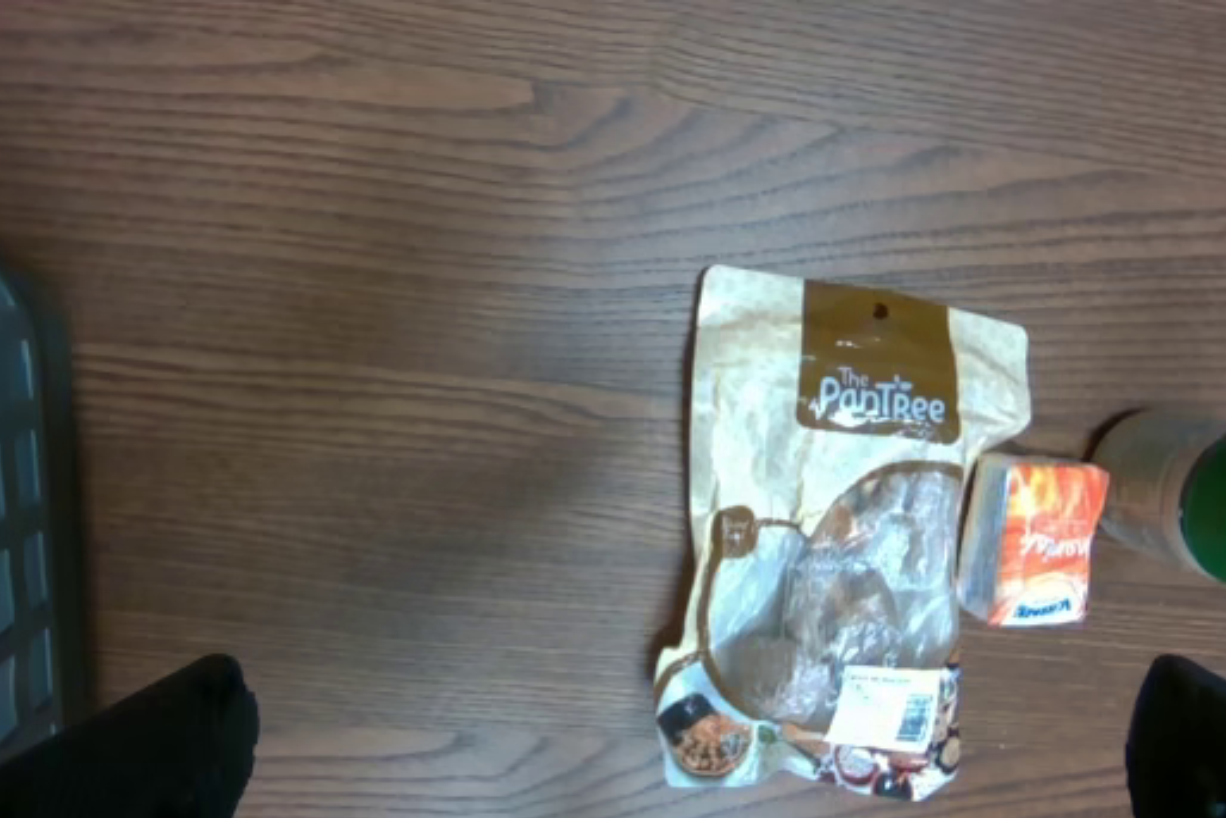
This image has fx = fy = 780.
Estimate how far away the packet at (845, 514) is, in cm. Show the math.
Physical size: about 21.3 cm
Opposite edges: (815, 777), (872, 292)
Size in the image = sqrt((872 - 815)^2 + (777 - 292)^2) = 488 px
Distance = focal length * physical size / size in the image = 780 * 21.3 / 488 = 34.0 cm
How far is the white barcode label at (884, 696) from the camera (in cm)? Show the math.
Physical size: about 3.5 cm
Opposite edges: (878, 746), (888, 668)
Size in the image = sqrt((888 - 878)^2 + (746 - 668)^2) = 79 px
Distance = focal length * physical size / size in the image = 780 * 3.5 / 79 = 34.6 cm
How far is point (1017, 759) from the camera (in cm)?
38.4
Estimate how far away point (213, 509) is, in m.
0.323
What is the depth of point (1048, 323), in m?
0.354
